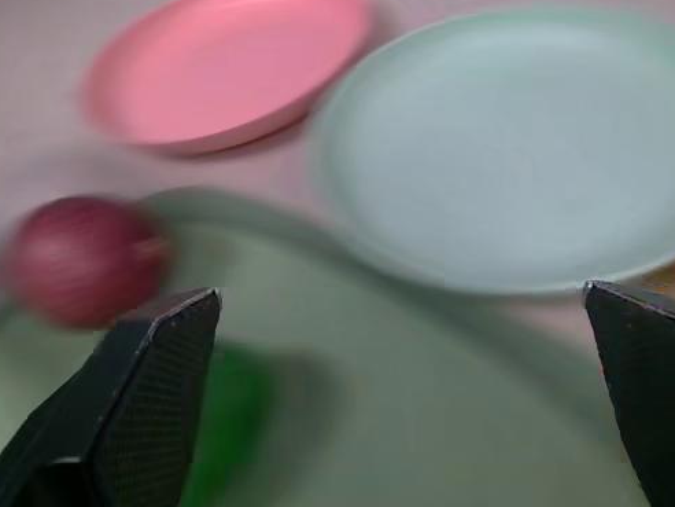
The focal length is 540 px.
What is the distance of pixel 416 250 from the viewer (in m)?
0.23

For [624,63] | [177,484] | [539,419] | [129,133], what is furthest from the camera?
[129,133]

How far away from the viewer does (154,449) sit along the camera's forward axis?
7.1 cm

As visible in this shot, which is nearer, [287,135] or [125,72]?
[287,135]

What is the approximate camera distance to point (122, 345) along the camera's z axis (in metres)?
0.07

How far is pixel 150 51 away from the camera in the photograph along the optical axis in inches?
16.25

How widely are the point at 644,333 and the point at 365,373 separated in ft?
0.44

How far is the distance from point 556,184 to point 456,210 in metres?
0.05

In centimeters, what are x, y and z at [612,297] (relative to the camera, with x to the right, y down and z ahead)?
(4.7, 0.8, 9.1)

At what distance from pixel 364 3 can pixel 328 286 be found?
0.22 metres

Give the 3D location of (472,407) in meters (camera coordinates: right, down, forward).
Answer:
(0.047, 0.054, 0.186)

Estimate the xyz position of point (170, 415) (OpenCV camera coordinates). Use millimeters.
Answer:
(-24, 23, 77)

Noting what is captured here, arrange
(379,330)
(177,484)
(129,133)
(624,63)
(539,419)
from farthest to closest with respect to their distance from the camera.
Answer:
(129,133)
(624,63)
(379,330)
(539,419)
(177,484)

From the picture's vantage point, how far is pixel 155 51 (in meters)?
0.41

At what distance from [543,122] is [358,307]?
133 millimetres

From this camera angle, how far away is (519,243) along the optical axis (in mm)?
221

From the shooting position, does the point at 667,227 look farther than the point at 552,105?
No

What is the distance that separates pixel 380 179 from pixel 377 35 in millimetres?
140

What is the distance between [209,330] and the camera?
98mm

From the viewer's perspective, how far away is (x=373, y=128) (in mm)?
291

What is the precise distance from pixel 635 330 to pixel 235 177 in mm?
245

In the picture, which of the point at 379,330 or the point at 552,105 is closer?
the point at 379,330

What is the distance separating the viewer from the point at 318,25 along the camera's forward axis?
0.38m
